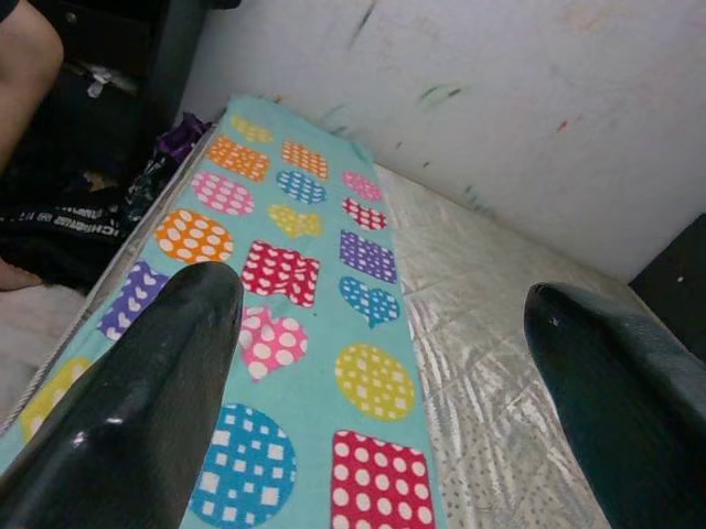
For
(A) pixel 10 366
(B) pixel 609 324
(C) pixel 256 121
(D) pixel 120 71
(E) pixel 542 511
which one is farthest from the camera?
(C) pixel 256 121

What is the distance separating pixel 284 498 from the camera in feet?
1.503

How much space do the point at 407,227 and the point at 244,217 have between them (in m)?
0.492

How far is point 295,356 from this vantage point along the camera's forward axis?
2.041ft

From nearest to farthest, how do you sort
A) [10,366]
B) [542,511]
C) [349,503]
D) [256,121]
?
[349,503]
[542,511]
[10,366]
[256,121]

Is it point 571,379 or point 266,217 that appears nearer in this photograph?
point 571,379

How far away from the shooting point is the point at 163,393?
0.062 meters

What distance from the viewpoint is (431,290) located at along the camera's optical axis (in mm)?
972

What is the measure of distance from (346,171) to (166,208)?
0.613 meters

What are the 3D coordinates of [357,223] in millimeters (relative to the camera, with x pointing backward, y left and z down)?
(-1045, 3, -99)

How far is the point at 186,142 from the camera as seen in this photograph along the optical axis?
1226 millimetres

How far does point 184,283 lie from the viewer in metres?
0.087

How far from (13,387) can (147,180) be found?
48.4 cm

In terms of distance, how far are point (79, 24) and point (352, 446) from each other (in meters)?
0.964

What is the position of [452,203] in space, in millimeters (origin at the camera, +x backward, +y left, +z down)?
(-1541, -321, -215)

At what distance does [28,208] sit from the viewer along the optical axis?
0.979 metres

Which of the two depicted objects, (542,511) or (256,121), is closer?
(542,511)

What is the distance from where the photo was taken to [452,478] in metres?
0.595

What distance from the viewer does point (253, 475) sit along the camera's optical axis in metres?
0.460

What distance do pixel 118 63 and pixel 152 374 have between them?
3.665ft

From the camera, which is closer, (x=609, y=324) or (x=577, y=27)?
(x=609, y=324)

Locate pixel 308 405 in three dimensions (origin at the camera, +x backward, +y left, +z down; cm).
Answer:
(-56.9, 6.4, 17.6)

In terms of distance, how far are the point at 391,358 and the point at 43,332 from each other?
28.49 inches
